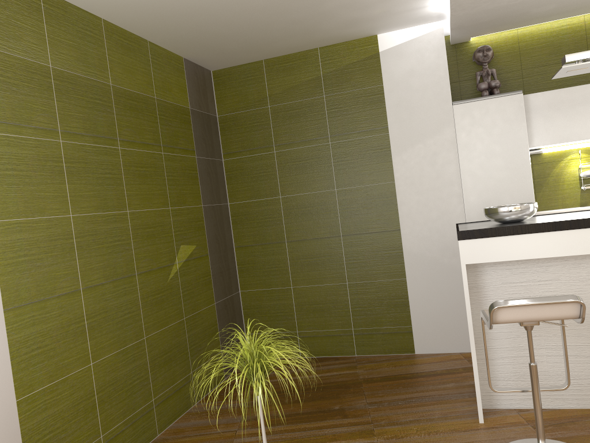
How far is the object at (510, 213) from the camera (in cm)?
318.2
